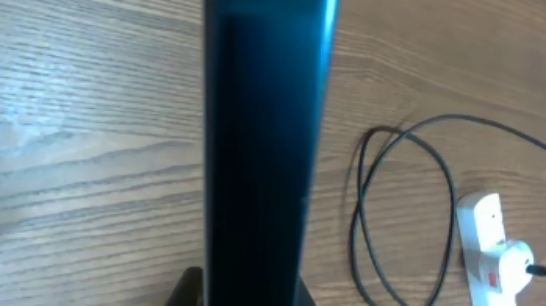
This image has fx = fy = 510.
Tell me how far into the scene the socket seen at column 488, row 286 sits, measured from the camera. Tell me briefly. Its depth is about 624 mm.
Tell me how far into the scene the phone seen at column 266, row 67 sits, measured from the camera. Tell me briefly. Its depth is about 49 mm.
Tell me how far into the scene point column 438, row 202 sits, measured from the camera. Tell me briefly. Its depth is about 606 mm.
